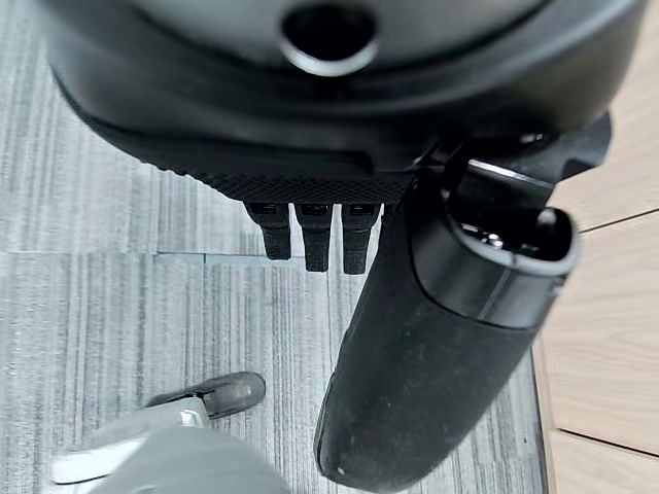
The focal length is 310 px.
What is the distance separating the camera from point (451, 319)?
56 mm

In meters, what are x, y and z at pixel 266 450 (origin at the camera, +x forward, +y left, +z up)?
(0.545, 0.137, -0.329)

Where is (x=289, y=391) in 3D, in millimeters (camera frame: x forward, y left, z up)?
(570, 101, -239)

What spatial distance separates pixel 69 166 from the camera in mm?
510

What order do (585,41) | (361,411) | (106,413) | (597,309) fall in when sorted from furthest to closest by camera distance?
(597,309), (106,413), (361,411), (585,41)

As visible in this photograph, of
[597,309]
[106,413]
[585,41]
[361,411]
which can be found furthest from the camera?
[597,309]

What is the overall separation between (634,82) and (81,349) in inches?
39.92

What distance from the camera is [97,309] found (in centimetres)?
49.2

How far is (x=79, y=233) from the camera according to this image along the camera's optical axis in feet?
1.64

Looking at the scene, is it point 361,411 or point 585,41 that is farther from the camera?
point 361,411

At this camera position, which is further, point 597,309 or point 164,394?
point 597,309

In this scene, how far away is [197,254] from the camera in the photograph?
1.814 ft

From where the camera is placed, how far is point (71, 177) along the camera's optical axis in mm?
509

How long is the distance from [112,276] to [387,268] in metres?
0.59

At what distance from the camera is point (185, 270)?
54.3 cm

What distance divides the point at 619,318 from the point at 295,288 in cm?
60.0

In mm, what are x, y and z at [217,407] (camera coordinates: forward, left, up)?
(501, 204, -234)

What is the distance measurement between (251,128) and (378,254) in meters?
0.04

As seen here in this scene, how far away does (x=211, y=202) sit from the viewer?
575 mm

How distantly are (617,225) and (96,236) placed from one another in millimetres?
903

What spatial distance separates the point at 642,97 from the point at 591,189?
0.547 ft

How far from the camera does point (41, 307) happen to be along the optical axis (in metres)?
0.47

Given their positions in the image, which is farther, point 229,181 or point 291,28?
point 229,181
